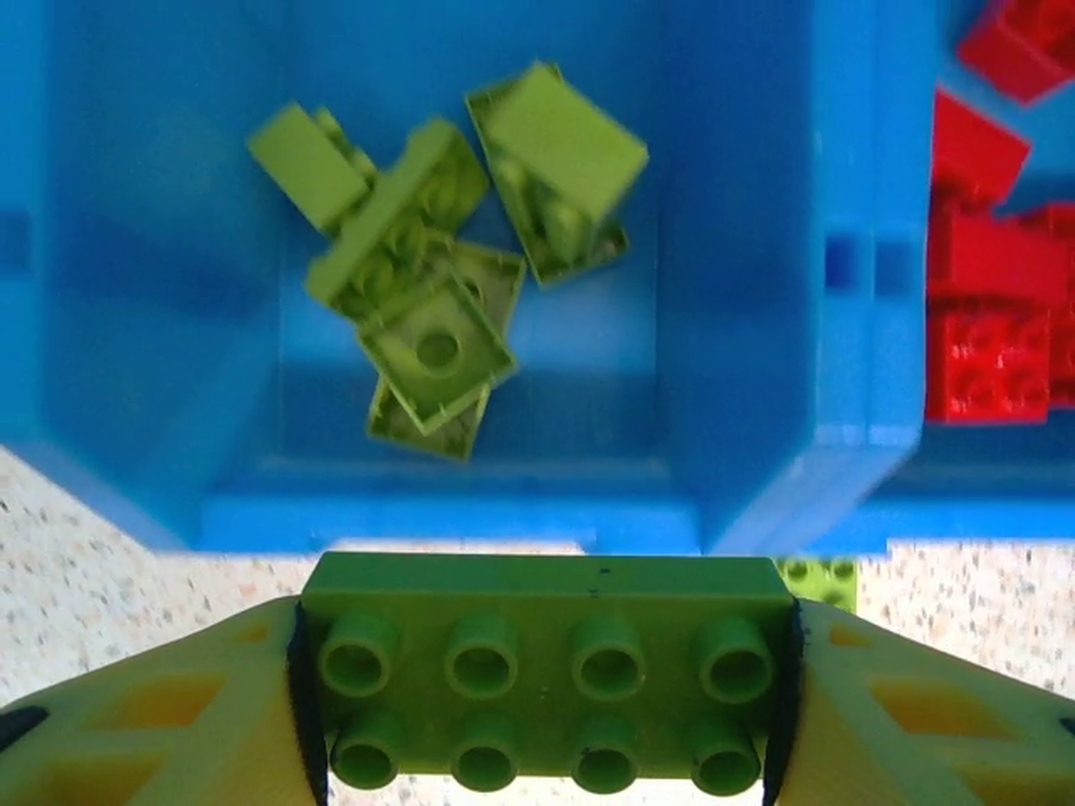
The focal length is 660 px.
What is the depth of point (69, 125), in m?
0.12
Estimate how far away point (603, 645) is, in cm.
7.7
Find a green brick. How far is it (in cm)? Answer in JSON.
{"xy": [326, 175], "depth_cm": 18.7}
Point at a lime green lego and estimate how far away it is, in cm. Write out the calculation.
Location: (607, 672)
Endpoints: (318, 671), (779, 677)
Size in the image = sqrt((779 - 318)**2 + (677 - 671)**2) = 461 px
True size ~ 5.7 cm
Distance from the camera = focal length * true size / size in the image = 660 * 5.7 / 461 = 8.2 cm
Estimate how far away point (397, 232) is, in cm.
19.7
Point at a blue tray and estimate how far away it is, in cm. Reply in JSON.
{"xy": [714, 393], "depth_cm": 16.5}
